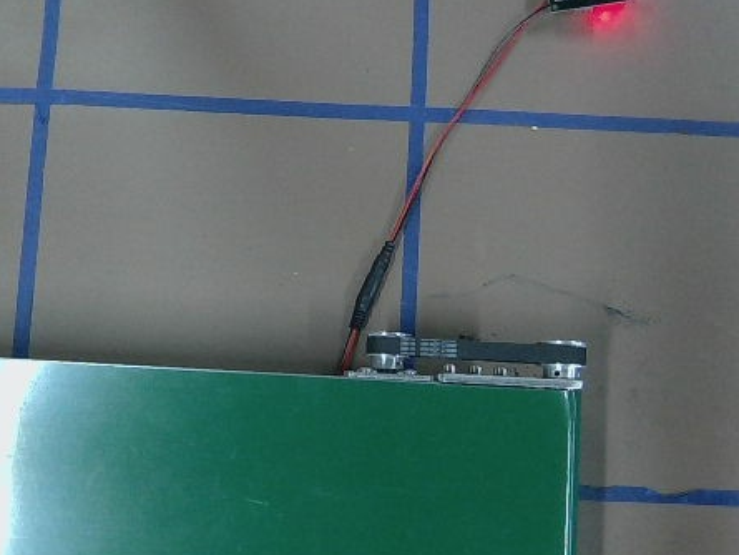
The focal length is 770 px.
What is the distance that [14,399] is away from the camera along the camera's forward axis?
408 mm

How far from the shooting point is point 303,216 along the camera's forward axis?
0.493m

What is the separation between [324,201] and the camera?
1.626 ft

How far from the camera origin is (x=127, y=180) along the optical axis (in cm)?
49.2

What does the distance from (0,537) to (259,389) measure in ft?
0.524

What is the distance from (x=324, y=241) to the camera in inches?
19.36

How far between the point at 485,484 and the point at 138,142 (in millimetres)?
302

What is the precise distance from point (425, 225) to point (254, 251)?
0.111 m

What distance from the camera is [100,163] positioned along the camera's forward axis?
0.493 m

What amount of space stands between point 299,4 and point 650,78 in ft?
0.771

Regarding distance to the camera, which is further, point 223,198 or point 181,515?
point 223,198

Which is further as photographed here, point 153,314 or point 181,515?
point 153,314

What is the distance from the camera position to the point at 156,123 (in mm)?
498

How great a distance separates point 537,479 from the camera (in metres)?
0.409

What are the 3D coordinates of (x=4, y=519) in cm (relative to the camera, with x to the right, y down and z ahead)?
(-19.7, 13.0, 40.1)

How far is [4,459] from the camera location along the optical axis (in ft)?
1.327

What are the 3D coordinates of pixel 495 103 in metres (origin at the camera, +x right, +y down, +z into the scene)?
(0.082, -0.113, 0.510)

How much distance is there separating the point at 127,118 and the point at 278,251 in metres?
0.130

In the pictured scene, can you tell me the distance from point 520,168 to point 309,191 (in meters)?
0.137

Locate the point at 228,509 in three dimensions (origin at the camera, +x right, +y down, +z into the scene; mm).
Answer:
(-76, 125, 405)

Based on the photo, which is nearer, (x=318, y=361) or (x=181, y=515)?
(x=181, y=515)
